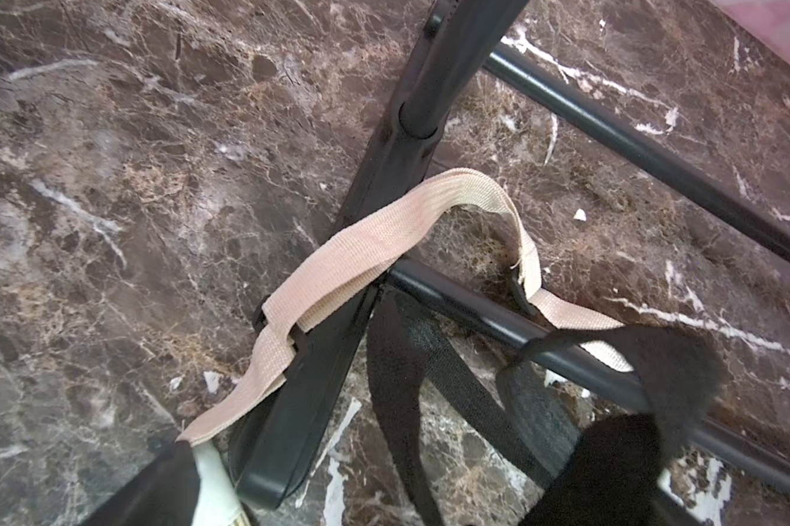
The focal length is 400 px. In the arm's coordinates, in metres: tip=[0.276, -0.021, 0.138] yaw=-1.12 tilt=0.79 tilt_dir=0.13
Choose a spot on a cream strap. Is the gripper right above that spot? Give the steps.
Cream strap: at (387, 238)
Where the gripper would land: (327, 411)
Offset right in the image ~ 0.027 m
Offset up in the image ~ 0.077 m
Image right, in the arm's axes = (cos(yaw), sin(yaw)) = (cos(-1.12), sin(-1.12)) = (0.436, -0.900)
Image up, in the arm's axes = (-sin(yaw), cos(yaw)) = (0.900, 0.436)
Move = offset right * image right + offset up * image up = 0.027 * (0.436, -0.900) + 0.077 * (0.900, 0.436) = (0.081, 0.009) m
New position = tip + move = (0.276, -0.021) + (0.081, 0.009) = (0.357, -0.012) m
Distance to move = sqrt(0.081**2 + 0.009**2) = 0.081 m
Lined up (within 0.02 m)? 0.081 >= 0.02, so no
